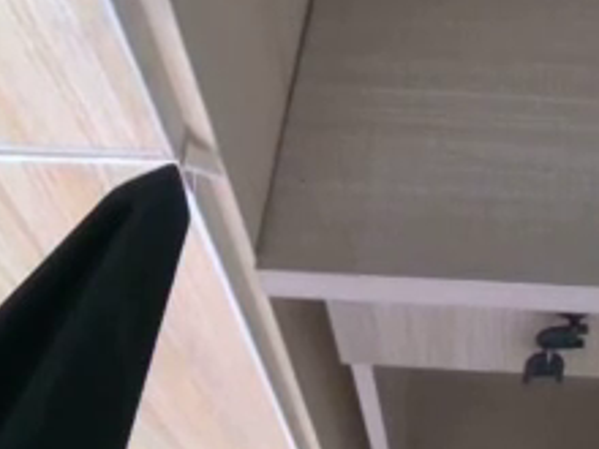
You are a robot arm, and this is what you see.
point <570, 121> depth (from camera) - 50.8 centimeters
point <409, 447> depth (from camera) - 99.1 centimeters
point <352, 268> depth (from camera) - 47.2 centimeters
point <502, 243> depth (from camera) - 46.8 centimeters
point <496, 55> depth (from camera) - 54.2 centimeters
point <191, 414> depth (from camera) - 62.8 centimeters
